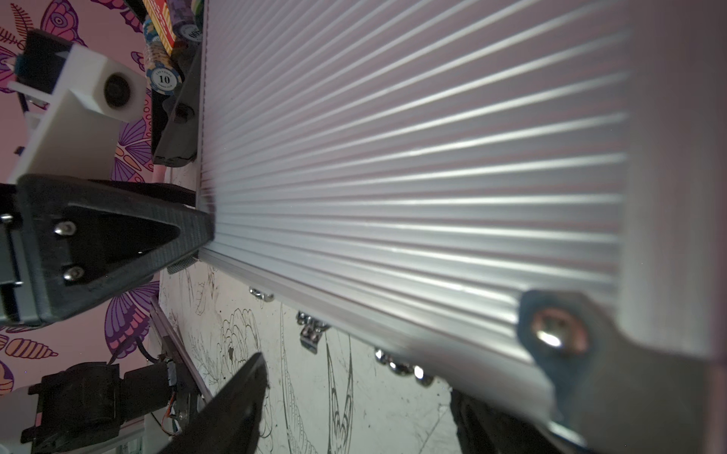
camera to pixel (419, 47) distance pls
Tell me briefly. The depth at pixel (419, 47) is 2.5 in.
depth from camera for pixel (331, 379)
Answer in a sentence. In this image, the depth of pixel (331, 379) is roughly 6.5 in.
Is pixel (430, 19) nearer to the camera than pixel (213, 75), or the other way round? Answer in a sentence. Out of pixel (213, 75) and pixel (430, 19), closest to the camera is pixel (430, 19).
